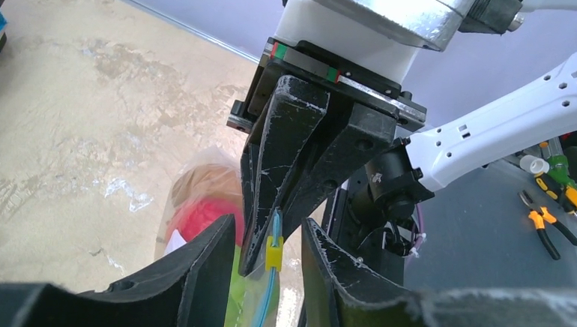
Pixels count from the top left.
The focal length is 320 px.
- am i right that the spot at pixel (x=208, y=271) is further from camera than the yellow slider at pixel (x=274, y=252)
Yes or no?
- No
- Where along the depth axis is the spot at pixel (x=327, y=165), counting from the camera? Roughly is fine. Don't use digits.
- Fifteen centimetres
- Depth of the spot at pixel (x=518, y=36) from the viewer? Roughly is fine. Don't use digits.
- Fifty-four centimetres
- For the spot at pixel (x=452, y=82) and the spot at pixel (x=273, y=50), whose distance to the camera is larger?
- The spot at pixel (x=452, y=82)
